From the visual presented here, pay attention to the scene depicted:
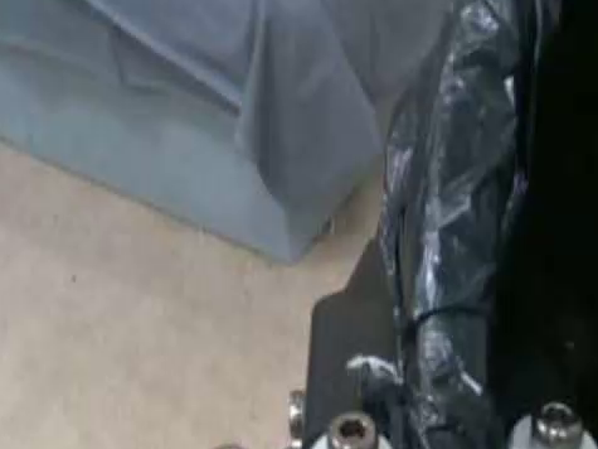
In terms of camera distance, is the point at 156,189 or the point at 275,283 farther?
the point at 156,189

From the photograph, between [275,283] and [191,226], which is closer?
[275,283]

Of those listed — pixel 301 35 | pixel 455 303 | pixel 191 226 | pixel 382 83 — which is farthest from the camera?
pixel 191 226

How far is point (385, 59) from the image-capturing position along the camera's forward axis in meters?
0.79

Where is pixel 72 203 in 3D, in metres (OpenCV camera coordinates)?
(-0.357, -0.022, 1.009)

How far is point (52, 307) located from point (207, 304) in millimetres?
223

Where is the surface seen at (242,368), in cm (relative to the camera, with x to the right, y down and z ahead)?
(-6.4, 12.6, 71.4)

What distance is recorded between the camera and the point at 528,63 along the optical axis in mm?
110

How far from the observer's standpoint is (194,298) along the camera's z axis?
2.661 feet

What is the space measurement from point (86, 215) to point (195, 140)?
0.27 meters

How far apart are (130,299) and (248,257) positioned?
16.2cm

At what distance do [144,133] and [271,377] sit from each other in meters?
0.34

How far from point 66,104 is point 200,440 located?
1.631ft

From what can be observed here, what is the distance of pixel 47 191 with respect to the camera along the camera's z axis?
1050 mm

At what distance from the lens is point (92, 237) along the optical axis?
943 mm

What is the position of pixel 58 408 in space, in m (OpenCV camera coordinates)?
(-0.280, 0.162, 0.730)

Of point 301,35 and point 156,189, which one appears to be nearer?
point 301,35

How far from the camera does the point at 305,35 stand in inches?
25.95

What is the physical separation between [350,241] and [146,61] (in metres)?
0.30

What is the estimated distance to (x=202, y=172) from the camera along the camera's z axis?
83.1 centimetres

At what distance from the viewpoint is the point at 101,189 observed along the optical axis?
1022 millimetres

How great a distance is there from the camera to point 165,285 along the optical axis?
2.747 feet

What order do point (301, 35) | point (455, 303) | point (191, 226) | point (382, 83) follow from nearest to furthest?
1. point (455, 303)
2. point (301, 35)
3. point (382, 83)
4. point (191, 226)
